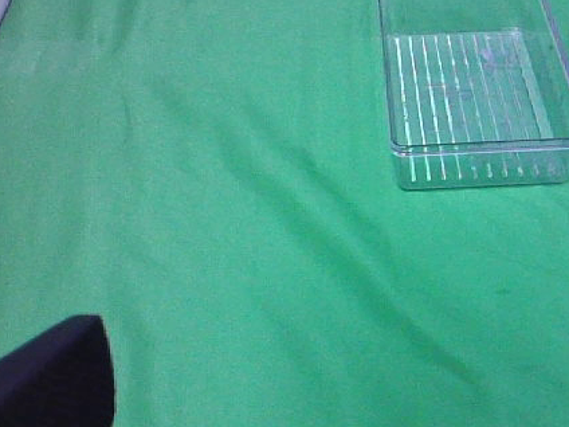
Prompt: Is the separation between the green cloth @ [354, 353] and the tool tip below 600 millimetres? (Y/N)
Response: Y

